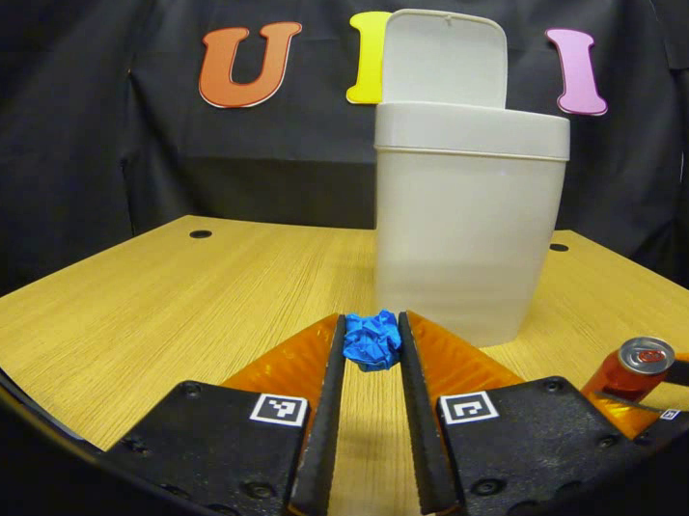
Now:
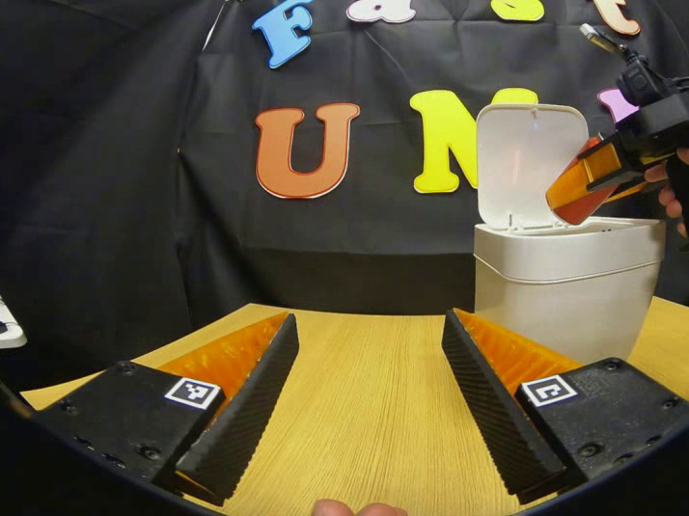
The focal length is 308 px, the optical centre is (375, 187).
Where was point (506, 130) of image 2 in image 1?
[417, 35]
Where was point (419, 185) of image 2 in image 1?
[351, 96]
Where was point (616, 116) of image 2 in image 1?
[562, 52]
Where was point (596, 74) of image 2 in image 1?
[548, 15]
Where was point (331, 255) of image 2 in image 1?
[261, 164]
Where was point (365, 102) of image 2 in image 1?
[308, 21]
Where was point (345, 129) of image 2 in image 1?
[286, 44]
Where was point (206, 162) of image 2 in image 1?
[154, 80]
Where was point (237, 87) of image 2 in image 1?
[190, 12]
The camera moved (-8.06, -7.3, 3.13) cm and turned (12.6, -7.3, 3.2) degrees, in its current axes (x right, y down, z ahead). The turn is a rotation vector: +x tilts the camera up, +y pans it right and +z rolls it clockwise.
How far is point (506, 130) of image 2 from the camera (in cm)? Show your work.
Match in image 1: (417, 35)
Lens distortion: too large to triangulate
Depth by eye ≈ 37.6 cm
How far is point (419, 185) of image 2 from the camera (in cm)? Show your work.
Match in image 1: (351, 96)
Lens distortion: too large to triangulate
Depth by eye ≈ 72.6 cm
